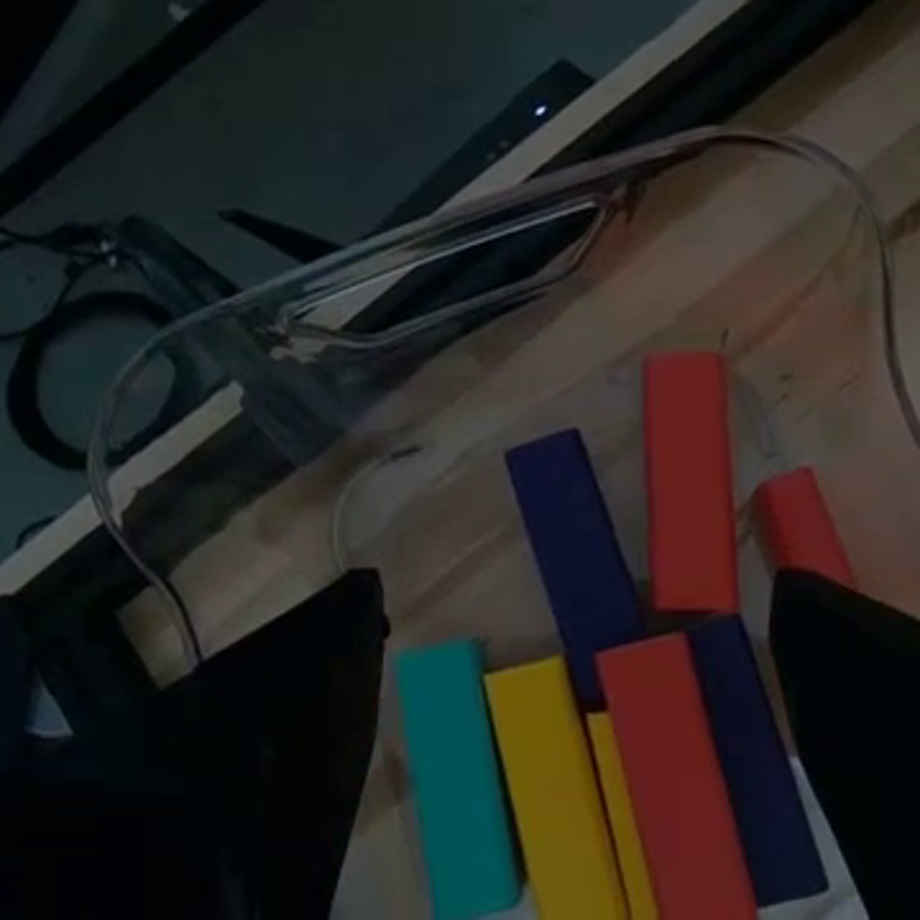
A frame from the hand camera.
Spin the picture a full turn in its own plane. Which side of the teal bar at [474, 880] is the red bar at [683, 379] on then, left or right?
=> right
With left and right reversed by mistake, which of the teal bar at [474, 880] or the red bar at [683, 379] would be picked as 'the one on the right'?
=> the teal bar
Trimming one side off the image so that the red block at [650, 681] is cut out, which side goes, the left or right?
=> right
